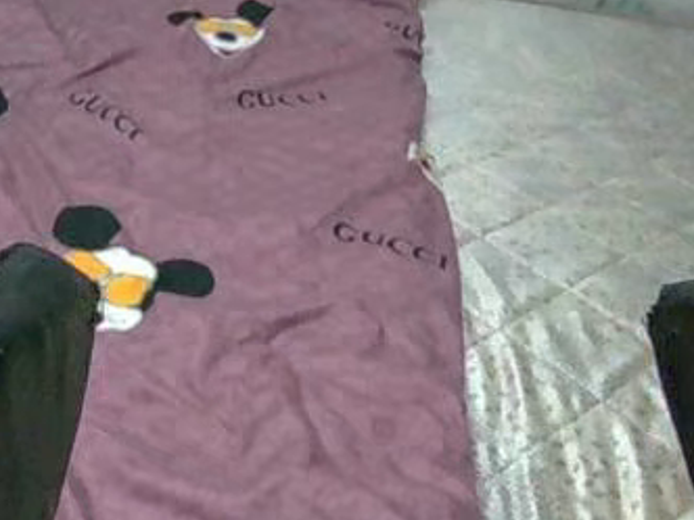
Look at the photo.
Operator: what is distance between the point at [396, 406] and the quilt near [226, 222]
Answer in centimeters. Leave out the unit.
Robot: 23.1
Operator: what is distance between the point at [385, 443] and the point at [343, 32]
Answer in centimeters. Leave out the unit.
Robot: 61.8
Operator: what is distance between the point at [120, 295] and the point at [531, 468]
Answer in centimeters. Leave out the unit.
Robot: 31.9
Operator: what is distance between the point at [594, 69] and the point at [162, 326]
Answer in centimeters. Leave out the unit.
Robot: 78.3
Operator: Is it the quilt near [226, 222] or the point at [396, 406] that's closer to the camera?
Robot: point at [396, 406]
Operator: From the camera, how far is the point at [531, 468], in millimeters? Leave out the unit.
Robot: 592
